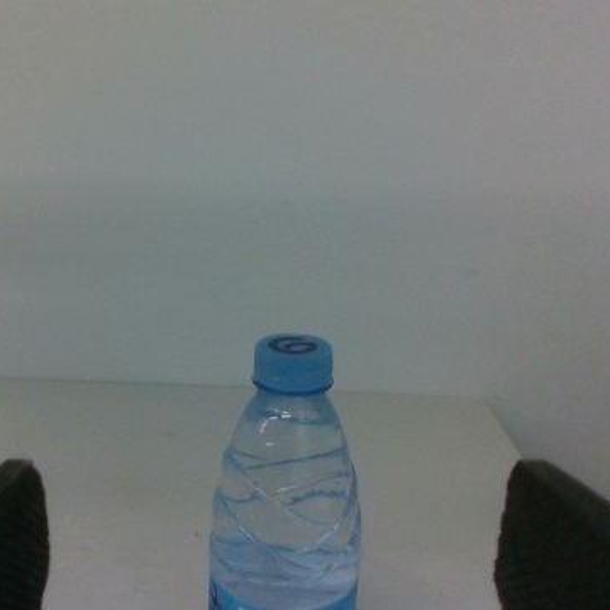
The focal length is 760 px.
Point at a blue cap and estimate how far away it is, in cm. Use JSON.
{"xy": [293, 356], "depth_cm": 29.8}
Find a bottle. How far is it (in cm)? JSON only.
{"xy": [285, 502], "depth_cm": 29.8}
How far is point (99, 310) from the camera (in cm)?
64.2
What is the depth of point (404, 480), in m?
0.523
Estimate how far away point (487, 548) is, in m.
0.450
